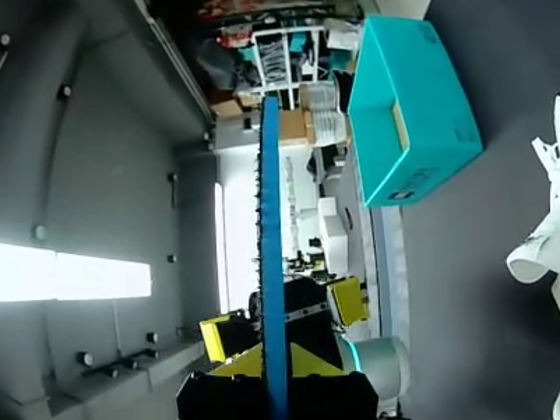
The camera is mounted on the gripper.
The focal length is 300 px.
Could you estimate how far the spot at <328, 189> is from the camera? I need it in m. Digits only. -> 4.313
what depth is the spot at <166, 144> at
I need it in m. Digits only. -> 4.914
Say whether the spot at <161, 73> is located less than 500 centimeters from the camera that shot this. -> yes
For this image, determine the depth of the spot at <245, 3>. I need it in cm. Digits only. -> 268.7
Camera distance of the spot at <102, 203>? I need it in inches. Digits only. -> 122.6
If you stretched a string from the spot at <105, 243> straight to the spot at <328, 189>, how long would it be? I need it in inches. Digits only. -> 124.4
